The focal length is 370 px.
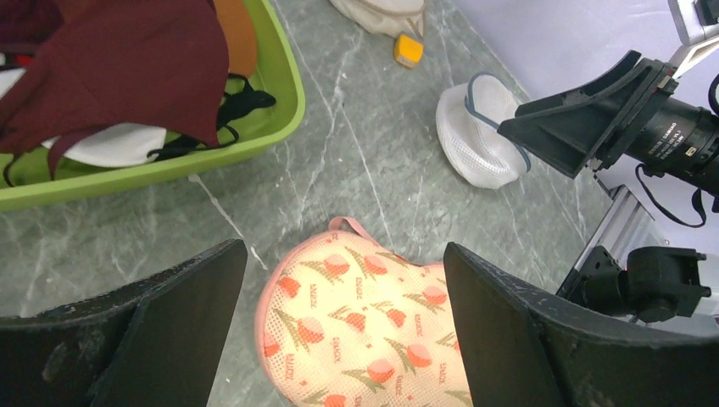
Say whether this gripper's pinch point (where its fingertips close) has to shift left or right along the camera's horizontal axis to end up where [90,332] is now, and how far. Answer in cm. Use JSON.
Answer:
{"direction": "left", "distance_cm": 4.2}

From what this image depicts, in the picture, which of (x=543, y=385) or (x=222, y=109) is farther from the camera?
(x=222, y=109)

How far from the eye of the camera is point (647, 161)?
32.0cm

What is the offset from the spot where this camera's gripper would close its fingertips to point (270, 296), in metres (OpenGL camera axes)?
(-0.075, -0.066, -0.189)

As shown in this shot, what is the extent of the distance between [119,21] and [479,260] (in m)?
0.361

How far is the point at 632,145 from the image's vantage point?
0.314 m

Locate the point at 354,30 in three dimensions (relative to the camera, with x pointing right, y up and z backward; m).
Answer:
(-0.006, 0.279, -0.578)

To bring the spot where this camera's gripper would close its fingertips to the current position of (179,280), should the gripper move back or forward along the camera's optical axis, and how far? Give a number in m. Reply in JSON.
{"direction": "back", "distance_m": 0.052}

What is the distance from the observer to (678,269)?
44.5 cm

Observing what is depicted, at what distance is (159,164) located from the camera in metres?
0.310

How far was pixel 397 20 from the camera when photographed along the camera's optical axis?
581mm

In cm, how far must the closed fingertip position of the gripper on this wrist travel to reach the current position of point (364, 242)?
26.4

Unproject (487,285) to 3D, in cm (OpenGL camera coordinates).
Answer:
(3.5, -2.2, -9.9)

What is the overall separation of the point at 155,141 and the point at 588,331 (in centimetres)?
37.3

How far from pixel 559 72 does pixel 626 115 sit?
49.6 centimetres

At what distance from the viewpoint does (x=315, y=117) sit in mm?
489

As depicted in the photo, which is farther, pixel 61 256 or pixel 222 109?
pixel 222 109

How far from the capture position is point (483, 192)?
22.13 inches

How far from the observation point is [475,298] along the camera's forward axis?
0.356 feet

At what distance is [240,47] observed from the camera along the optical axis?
43.6cm

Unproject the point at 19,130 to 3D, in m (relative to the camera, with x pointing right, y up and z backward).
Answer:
(-0.272, 0.061, -0.291)

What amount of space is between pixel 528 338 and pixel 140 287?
0.093 metres

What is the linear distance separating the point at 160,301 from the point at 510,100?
2.055 ft

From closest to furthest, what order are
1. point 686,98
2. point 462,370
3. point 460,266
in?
1. point 460,266
2. point 462,370
3. point 686,98

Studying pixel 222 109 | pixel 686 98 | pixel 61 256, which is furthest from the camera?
pixel 686 98

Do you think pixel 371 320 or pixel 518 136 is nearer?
pixel 518 136

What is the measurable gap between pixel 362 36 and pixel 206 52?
11.65 inches
